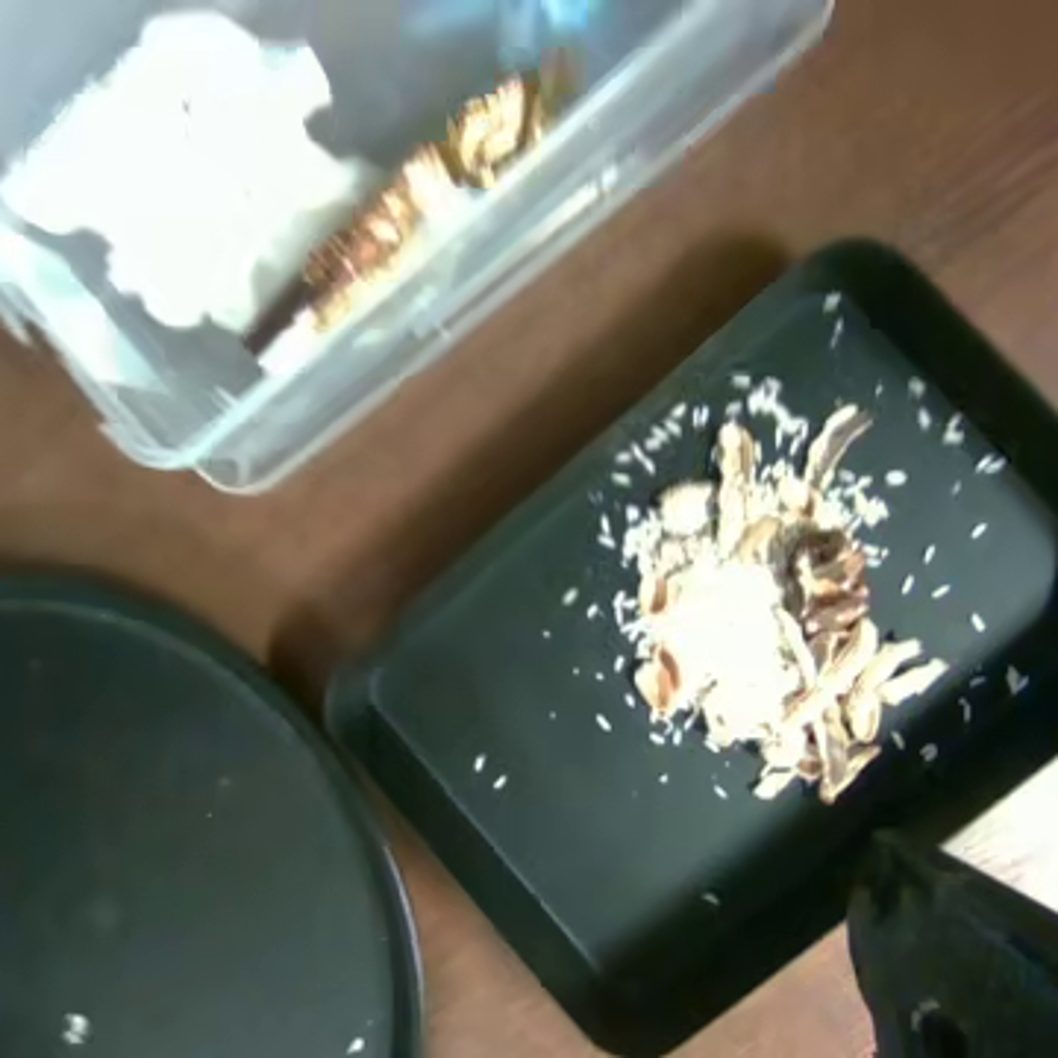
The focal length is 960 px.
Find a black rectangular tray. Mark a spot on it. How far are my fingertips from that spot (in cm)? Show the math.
Where the fingertips would meet: at (389, 875), depth ~ 9.5 cm
Black rectangular tray: at (656, 883), depth ~ 38.0 cm
Forward = object depth - fingertip depth = 38.0 - 9.5 = 28.5 cm
Right of the fingertips ~ 10.7 cm
Down from the fingertips ~ 10.8 cm
Total distance = sqrt(forward**2 + right**2 + down**2) = sqrt(28.5**2 + 10.7**2 + 10.8**2) = 32.3 cm
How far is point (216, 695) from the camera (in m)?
0.412
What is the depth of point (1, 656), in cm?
43.1
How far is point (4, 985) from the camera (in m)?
0.428
